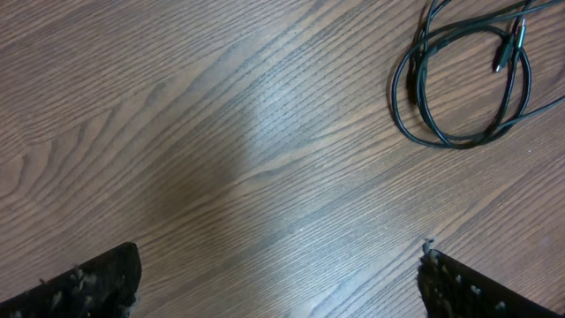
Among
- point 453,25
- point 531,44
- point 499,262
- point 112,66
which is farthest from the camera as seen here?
point 499,262

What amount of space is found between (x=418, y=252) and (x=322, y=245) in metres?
0.118

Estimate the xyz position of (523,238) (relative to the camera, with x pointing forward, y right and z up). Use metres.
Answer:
(0.351, 0.297, -0.097)

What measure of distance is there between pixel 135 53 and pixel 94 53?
0.038m

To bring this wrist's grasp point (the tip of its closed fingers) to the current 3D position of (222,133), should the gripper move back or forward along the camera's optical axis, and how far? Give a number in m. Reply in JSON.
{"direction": "forward", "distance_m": 0.197}

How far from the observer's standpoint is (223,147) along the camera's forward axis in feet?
0.966

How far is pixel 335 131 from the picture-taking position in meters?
0.306

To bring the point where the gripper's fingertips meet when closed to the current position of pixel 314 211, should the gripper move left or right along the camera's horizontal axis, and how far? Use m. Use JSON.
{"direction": "right", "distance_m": 0.035}

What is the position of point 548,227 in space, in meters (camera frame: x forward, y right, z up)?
(0.354, 0.330, -0.085)

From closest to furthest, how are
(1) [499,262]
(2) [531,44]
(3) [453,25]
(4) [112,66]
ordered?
(4) [112,66] < (3) [453,25] < (2) [531,44] < (1) [499,262]

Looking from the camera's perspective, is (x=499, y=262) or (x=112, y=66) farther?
(x=499, y=262)

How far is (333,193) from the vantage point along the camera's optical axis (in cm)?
31.5

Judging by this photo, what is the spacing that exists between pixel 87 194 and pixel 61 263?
0.077m

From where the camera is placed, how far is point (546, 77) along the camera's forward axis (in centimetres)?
32.8

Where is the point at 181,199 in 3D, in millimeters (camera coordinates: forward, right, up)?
(295, -105, -41)

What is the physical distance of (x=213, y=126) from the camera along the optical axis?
0.953 ft

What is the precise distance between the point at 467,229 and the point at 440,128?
127 mm

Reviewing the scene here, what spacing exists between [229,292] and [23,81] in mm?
290

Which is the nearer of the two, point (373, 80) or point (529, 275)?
point (373, 80)

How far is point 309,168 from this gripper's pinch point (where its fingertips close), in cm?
21.6

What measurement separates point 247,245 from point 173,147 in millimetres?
128

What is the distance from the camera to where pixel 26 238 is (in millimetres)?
281

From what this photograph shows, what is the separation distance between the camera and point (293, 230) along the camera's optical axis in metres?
0.314

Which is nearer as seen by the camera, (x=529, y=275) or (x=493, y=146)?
(x=493, y=146)

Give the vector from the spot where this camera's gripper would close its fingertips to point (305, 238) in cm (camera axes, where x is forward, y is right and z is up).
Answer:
(22.2, 2.6, -5.3)

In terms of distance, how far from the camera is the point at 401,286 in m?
0.339

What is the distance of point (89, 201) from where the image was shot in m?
0.284
